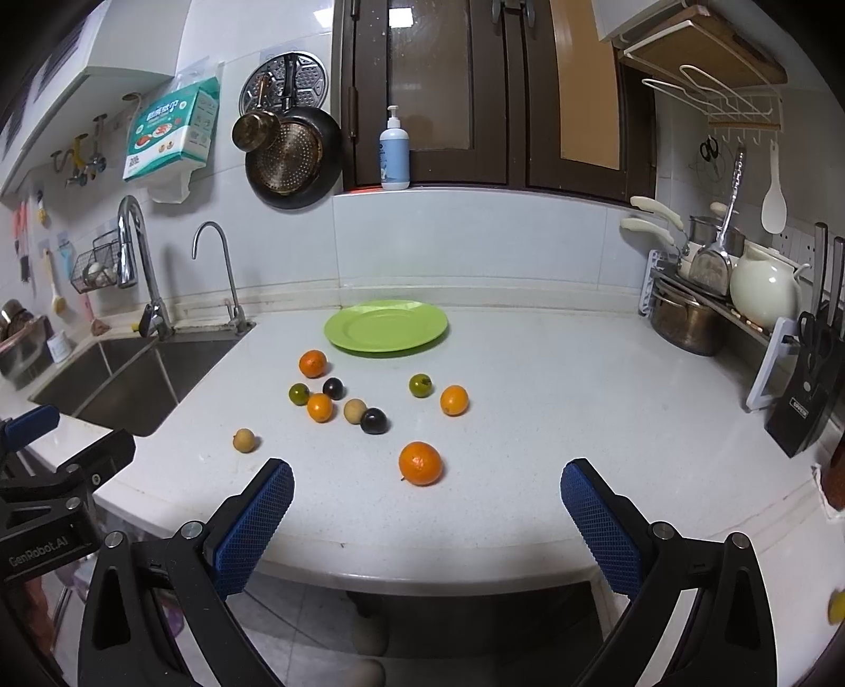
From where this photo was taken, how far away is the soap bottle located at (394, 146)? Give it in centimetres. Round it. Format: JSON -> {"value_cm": 53}
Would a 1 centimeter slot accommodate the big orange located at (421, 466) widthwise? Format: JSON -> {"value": false}
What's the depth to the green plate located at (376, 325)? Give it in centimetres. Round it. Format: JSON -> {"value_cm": 59}
